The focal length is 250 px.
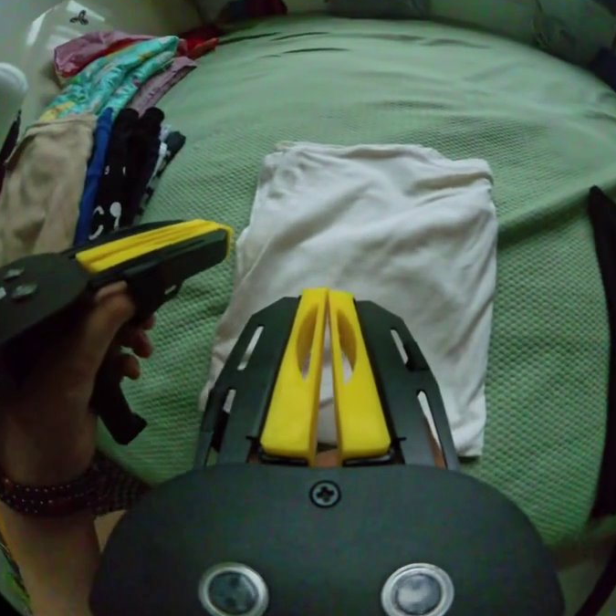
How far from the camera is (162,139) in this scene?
0.34 meters

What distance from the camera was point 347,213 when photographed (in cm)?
24.4

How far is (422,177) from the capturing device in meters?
0.24

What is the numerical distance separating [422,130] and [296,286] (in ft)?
0.94

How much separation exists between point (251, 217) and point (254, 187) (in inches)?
2.87

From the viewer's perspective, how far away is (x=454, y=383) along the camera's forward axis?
0.19 meters

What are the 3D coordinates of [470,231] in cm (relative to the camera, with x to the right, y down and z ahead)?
(14.9, -7.1, 19.9)

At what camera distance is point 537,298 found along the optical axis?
190mm

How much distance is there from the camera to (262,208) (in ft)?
0.84

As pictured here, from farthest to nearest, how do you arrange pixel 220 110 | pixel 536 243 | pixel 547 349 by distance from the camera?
1. pixel 220 110
2. pixel 536 243
3. pixel 547 349

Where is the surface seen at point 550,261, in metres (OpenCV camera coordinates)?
(0.261, -0.049, 0.193)

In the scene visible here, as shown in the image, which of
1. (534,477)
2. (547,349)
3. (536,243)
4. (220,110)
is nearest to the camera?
(534,477)

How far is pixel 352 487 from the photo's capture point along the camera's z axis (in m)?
0.05

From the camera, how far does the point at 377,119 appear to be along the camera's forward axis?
0.30 m

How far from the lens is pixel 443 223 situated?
20.5cm

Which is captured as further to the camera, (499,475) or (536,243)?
(536,243)

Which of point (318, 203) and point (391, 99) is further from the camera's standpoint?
point (391, 99)

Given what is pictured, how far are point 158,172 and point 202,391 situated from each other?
339mm

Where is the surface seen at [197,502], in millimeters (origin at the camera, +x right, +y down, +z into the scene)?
(-26, 43, 45)

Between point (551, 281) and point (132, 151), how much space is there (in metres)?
0.54

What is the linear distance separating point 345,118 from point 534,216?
29.2 centimetres

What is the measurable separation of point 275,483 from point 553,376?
0.884 feet

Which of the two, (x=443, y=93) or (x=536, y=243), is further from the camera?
(x=443, y=93)
